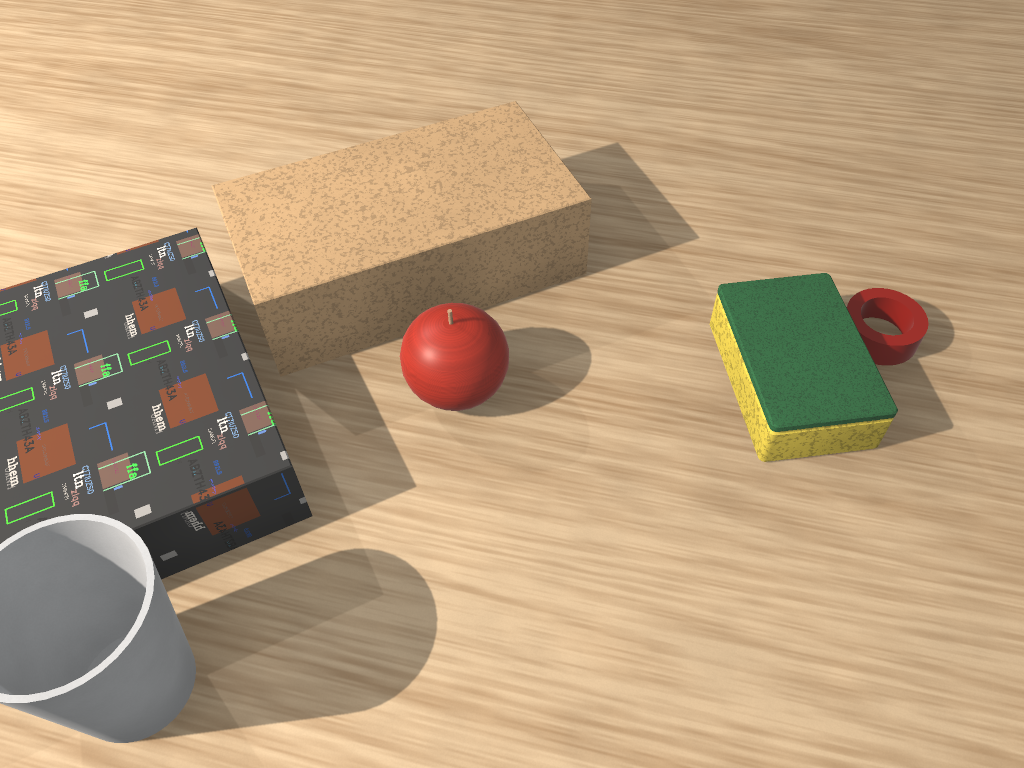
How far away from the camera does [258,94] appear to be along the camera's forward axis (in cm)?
73.3

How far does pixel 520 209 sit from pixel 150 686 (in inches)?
13.01

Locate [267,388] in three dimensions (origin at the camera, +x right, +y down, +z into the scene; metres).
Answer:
(-0.152, 0.003, 0.537)

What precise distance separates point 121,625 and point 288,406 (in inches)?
6.13

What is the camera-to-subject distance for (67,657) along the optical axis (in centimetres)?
41.1

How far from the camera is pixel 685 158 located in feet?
2.194

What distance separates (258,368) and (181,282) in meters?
0.069

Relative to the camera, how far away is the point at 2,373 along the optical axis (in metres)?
0.480

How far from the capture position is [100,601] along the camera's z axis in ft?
1.356

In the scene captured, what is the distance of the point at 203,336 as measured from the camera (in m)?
0.494

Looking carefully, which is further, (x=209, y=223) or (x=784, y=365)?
(x=209, y=223)

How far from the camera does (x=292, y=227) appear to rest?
52.9 centimetres

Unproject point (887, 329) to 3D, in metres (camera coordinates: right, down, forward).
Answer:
(0.242, -0.035, 0.557)

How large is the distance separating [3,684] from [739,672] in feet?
1.076

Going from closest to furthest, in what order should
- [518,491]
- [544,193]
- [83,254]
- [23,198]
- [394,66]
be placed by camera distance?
1. [518,491]
2. [544,193]
3. [83,254]
4. [23,198]
5. [394,66]

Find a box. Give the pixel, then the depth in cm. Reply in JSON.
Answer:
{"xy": [403, 232], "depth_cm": 52.4}

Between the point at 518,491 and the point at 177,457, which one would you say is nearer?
the point at 177,457

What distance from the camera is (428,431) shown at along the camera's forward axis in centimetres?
51.5

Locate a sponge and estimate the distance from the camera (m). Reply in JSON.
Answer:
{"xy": [799, 368], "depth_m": 0.492}
